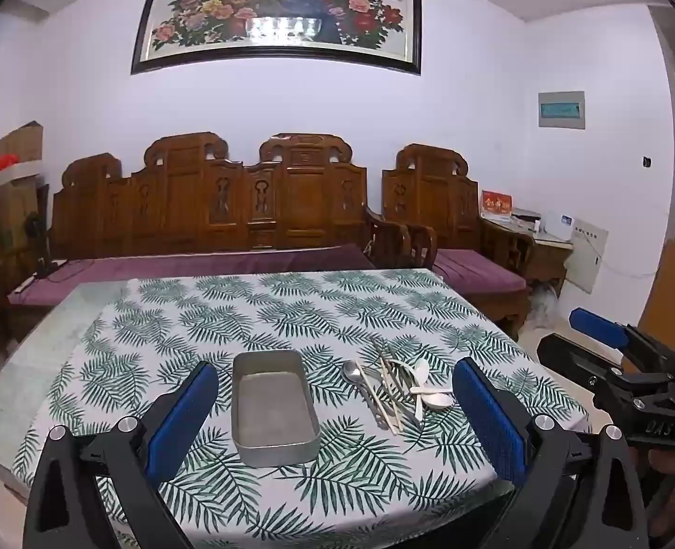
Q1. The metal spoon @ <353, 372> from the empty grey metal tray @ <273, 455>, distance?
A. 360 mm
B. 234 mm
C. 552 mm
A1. B

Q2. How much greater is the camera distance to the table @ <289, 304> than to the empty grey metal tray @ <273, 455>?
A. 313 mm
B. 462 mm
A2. B

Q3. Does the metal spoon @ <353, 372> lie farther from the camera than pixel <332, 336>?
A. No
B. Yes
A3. A

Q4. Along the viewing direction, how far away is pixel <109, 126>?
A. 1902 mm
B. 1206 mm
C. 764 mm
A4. B

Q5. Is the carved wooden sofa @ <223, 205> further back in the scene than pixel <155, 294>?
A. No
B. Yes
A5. B

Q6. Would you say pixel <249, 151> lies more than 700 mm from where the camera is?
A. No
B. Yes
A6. B

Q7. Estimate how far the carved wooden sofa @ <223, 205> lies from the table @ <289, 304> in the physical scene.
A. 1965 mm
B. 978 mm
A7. B

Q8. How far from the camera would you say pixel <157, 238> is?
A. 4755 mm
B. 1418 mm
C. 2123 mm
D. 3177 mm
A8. B

